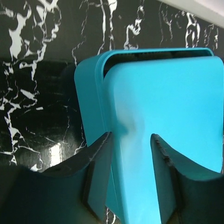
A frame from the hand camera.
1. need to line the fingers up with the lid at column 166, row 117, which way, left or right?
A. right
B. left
A
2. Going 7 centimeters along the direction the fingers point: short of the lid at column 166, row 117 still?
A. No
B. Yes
A
